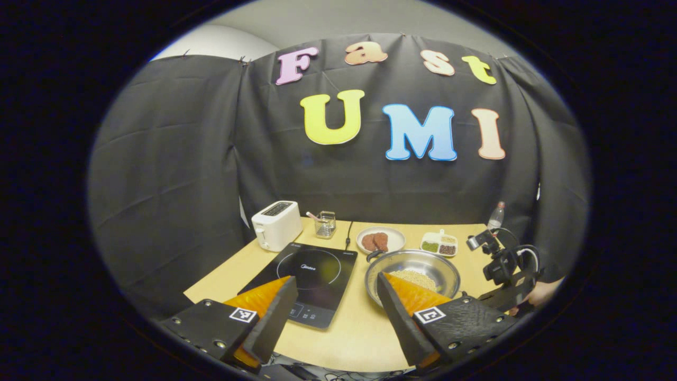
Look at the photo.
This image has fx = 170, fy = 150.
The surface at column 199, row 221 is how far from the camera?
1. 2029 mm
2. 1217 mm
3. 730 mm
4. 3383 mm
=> 3.
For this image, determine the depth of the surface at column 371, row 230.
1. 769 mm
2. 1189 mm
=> 1.
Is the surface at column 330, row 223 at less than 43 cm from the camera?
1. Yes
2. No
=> 2.
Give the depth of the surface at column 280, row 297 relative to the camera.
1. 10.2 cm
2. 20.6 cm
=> 1.
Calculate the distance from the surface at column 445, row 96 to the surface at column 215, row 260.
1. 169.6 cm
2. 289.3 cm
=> 1.
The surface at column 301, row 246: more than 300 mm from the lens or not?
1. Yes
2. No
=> 1.
